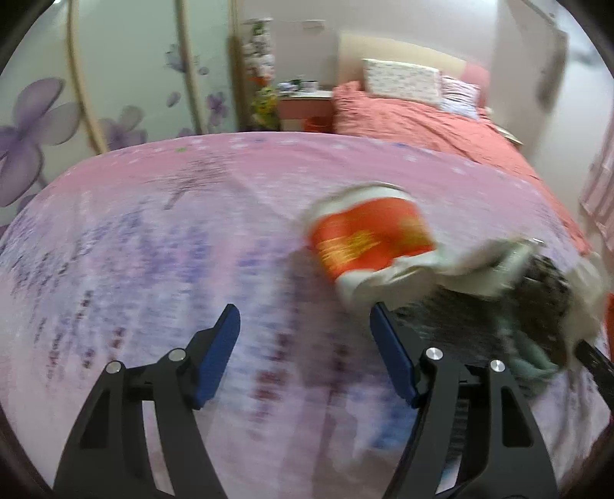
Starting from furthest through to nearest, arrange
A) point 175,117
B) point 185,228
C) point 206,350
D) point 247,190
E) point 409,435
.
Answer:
point 175,117 > point 247,190 > point 185,228 > point 409,435 > point 206,350

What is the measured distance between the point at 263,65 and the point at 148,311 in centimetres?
200.2

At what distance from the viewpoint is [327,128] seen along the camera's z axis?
1.585m

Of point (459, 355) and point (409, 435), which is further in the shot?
point (459, 355)

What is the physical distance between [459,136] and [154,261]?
1.613 metres

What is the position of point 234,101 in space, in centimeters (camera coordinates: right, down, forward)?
(-61.9, -130.0, 166.9)

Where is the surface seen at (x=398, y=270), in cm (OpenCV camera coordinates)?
(5.1, 1.0, 12.3)

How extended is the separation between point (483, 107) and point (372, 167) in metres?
2.360

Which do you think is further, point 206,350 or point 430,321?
point 430,321

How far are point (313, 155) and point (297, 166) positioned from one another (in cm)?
3.8

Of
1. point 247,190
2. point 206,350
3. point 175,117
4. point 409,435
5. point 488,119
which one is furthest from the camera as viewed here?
point 488,119

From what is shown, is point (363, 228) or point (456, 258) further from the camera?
point (456, 258)

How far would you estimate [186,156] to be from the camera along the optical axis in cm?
32.6

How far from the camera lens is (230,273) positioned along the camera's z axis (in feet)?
0.598

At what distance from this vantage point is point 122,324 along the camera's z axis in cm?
14.7

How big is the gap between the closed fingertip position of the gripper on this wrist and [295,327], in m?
0.030

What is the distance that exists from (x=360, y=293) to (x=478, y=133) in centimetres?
186.6

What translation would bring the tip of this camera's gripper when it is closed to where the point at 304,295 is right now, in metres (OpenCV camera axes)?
(-0.001, -0.003, 0.039)

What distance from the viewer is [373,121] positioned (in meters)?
1.086

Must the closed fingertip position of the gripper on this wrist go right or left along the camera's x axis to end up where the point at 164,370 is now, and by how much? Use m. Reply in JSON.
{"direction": "left", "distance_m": 0.048}

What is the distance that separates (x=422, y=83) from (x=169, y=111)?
1.813 metres

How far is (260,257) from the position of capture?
193mm

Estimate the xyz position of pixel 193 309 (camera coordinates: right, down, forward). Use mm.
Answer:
(-85, 44, 161)

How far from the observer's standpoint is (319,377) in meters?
0.132

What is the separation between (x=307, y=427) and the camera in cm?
11.1

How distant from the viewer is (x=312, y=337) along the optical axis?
0.149 m

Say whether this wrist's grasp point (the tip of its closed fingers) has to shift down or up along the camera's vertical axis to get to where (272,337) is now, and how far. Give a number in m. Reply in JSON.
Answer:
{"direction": "down", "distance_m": 0.022}
